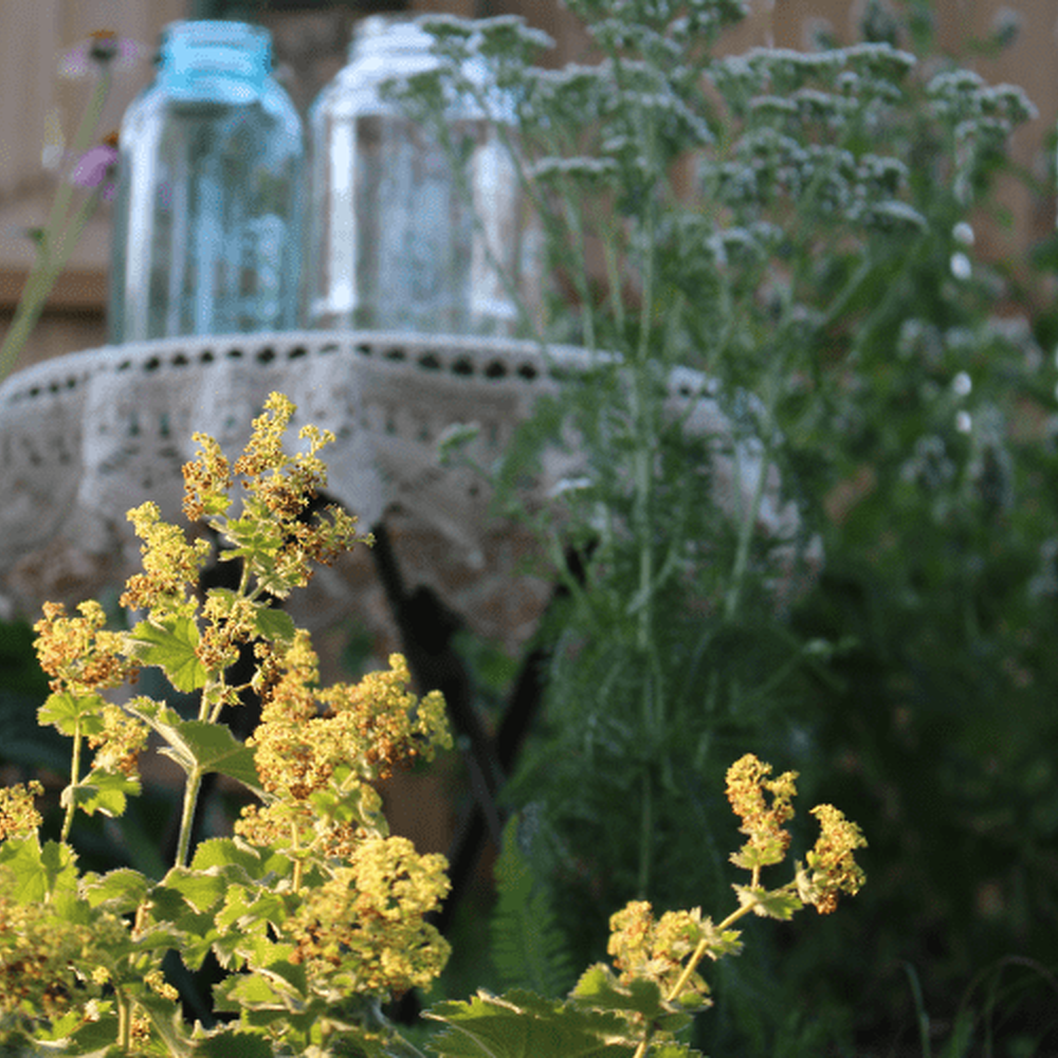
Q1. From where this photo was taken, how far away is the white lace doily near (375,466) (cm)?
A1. 120 centimetres

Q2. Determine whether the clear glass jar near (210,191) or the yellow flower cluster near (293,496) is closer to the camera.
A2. The yellow flower cluster

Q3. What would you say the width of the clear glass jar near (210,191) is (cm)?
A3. 12 centimetres

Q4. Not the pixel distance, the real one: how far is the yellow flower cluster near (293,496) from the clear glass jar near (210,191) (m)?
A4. 0.69 metres

